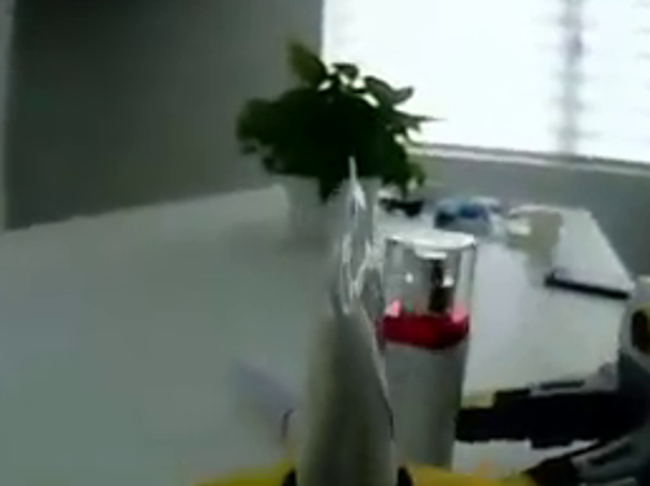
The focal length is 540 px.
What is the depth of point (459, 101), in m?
2.358
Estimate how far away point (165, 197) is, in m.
2.917
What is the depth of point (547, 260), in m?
0.946
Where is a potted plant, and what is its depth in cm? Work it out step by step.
Location: (338, 122)
Edges: (264, 166), (397, 89)
Apparent size = √((397 - 264)² + (166 - 89)²) = 154 px
Physical size ≈ 29.9 cm
Distance from the camera = focal length · physical size / apparent size = 540 · 29.9 / 154 = 104.8 cm
